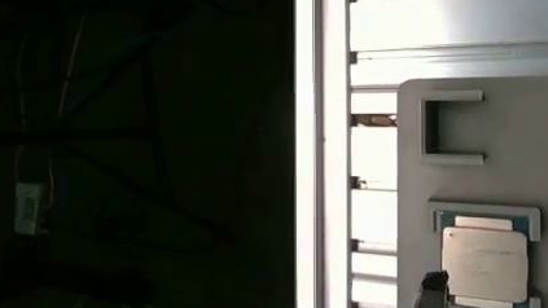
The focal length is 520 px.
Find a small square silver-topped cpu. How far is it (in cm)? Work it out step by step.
Pixel: (483, 260)
Endpoints: (442, 264), (527, 264)
Apparent size = 527 − 442 = 85 px
True size ≈ 4.4 cm
Distance = focal length × true size ÷ apparent size = 520 × 4.4 ÷ 85 = 26.9 cm
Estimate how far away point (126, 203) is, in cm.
156.9
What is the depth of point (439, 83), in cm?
30.7
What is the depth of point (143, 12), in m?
1.556
